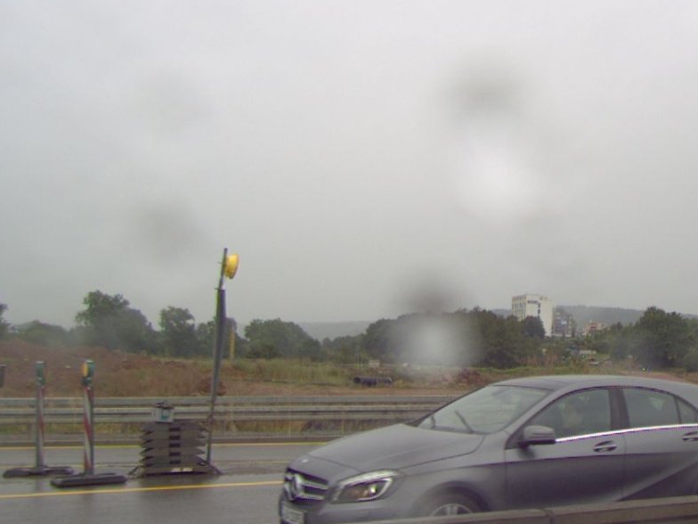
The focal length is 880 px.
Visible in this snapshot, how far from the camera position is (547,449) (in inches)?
254

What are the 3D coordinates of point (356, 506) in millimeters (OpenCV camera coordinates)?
(59, 1790, 6621)

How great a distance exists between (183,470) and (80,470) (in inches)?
51.6

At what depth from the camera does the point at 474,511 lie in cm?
562

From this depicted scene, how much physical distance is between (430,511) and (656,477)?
206cm

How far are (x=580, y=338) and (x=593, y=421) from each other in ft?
72.8

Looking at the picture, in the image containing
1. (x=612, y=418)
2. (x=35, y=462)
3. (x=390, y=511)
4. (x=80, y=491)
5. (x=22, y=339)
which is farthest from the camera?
(x=22, y=339)

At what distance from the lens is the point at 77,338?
8099cm

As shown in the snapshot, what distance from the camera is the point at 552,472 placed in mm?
6397

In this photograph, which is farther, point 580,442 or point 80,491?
point 80,491

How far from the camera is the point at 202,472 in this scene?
12103mm

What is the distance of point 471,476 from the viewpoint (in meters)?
6.17

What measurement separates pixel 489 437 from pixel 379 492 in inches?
37.1

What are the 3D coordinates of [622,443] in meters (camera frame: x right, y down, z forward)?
(2.20, 1.39, 6.75)

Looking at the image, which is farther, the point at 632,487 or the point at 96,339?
the point at 96,339

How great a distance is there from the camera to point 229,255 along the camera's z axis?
12791 millimetres

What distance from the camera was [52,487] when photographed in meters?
10.5

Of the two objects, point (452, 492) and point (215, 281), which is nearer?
point (452, 492)

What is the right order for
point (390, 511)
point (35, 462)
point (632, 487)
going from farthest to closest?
point (35, 462), point (632, 487), point (390, 511)

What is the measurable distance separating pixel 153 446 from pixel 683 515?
8.09 metres

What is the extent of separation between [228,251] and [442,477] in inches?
286

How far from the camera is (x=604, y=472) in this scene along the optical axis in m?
6.45

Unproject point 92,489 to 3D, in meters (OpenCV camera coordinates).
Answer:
(-2.82, 2.45, 10.14)
